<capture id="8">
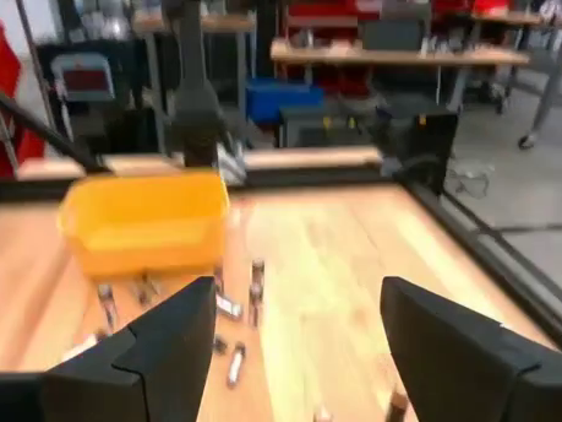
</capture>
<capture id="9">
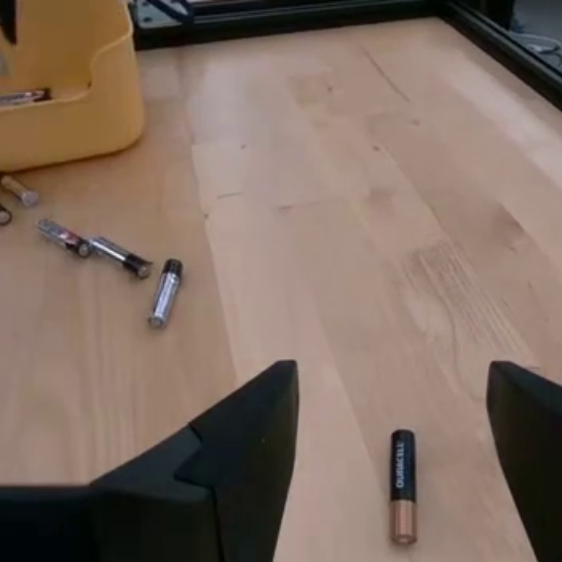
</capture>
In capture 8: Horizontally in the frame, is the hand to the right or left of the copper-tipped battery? left
